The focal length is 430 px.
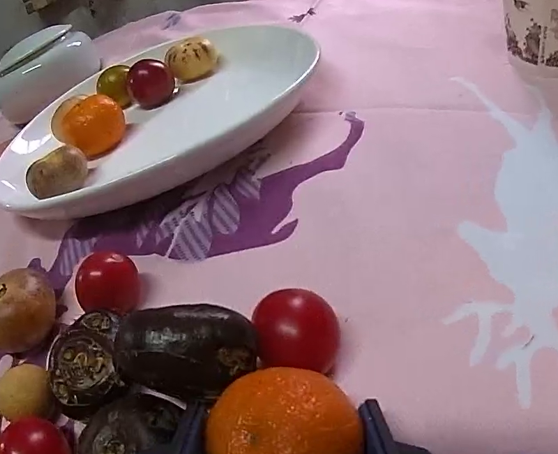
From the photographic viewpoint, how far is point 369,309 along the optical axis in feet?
0.501

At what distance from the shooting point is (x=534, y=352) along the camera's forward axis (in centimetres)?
12.2

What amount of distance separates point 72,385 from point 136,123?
0.237 metres

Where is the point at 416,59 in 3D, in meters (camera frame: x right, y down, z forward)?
(0.103, -0.132, 0.302)

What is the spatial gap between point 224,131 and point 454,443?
0.544ft

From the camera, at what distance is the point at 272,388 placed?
100 millimetres

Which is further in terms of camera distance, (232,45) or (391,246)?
(232,45)

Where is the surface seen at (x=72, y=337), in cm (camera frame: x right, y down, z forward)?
(-7.9, 3.9, 14.6)

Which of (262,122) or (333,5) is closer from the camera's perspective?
(262,122)

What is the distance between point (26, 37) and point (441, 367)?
1.517 m

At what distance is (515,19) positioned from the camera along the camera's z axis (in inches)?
9.75

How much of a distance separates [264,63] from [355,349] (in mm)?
260

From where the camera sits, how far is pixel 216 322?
0.394 ft

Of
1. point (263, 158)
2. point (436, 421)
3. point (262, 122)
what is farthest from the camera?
point (263, 158)

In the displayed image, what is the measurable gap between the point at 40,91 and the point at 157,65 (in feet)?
0.637

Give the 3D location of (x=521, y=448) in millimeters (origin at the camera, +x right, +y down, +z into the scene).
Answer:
(73, 63, 101)

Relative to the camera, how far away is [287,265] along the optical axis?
17.8 cm

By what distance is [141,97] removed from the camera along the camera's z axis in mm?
324

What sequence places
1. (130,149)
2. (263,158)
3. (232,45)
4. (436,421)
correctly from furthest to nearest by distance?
(232,45), (130,149), (263,158), (436,421)

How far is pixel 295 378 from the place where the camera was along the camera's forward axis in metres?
0.104

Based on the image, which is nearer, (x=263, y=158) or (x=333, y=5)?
(x=263, y=158)

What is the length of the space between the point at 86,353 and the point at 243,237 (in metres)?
0.088

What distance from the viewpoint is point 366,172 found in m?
0.212
